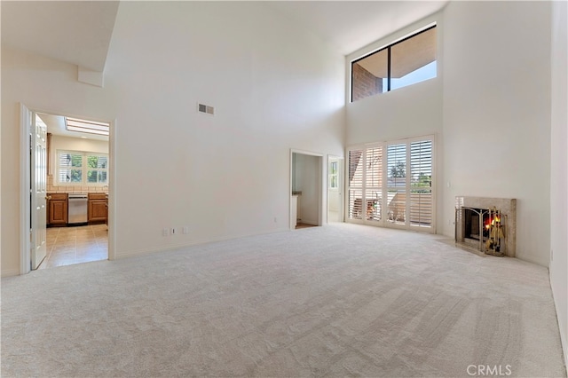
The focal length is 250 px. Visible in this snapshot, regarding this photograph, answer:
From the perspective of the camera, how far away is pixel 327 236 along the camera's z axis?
5.77 metres

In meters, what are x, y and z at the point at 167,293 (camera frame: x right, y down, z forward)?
(-1.24, 1.10, 2.64)

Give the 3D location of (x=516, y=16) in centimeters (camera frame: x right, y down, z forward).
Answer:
(383, -285, 411)

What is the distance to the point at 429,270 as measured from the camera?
3406 mm

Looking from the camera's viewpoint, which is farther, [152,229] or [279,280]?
[152,229]

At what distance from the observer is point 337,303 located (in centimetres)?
242

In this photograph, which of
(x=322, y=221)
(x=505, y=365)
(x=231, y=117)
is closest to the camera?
(x=505, y=365)

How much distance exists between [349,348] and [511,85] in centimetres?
508

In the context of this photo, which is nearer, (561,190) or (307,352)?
(307,352)

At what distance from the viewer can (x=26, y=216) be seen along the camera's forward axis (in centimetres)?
327

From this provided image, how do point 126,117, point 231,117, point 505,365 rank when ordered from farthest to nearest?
point 231,117, point 126,117, point 505,365

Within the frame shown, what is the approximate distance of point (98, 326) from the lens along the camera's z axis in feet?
6.62

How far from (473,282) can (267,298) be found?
8.08ft

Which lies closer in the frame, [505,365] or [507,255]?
[505,365]

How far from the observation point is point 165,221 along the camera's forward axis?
4395mm

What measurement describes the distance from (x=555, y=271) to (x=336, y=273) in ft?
7.38

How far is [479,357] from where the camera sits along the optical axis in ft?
5.46

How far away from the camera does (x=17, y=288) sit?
9.05 ft

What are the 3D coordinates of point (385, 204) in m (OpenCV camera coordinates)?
(2.91, 0.44, 7.12)

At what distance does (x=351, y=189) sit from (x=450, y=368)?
21.9 ft

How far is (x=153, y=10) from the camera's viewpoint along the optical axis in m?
4.24

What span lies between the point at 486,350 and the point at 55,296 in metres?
3.86

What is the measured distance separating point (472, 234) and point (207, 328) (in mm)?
5253
